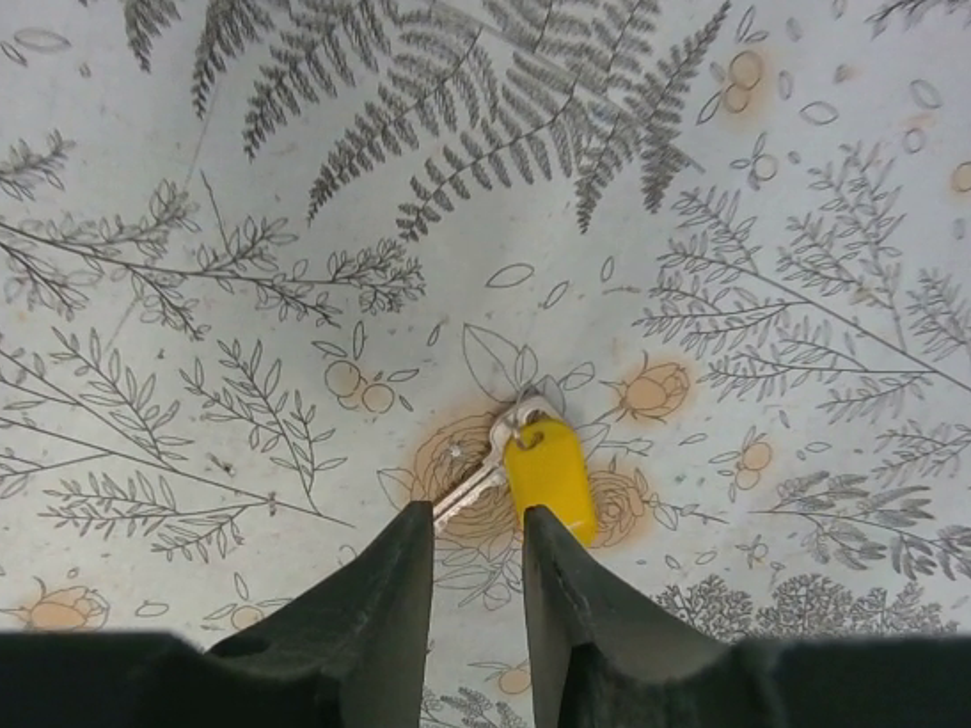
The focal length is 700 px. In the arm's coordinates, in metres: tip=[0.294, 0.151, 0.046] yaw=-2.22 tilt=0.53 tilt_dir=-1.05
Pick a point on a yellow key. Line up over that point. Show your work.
Yellow key: at (547, 471)
Going straight down, the gripper lands at: (442, 442)
Gap right in the image ≈ 0.028 m
Gap up in the image ≈ -0.007 m
Image right, in the arm's axes = (cos(yaw), sin(yaw)) = (cos(-2.22), sin(-2.22)) = (-0.605, -0.797)
Image up, in the arm's axes = (-sin(yaw), cos(yaw)) = (0.797, -0.605)
Move = gap right × image right + gap up × image up = 0.028 × (-0.605, -0.797) + (-0.007) × (0.797, -0.605) = (-0.023, -0.018) m
New position = tip + move = (0.294, 0.151) + (-0.023, -0.018) = (0.271, 0.133) m
Length of the move = √((-0.023)² + (-0.018)²) = 0.029 m
Already lined up (within 0.02 m)? 0.029 ≥ 0.02, so no
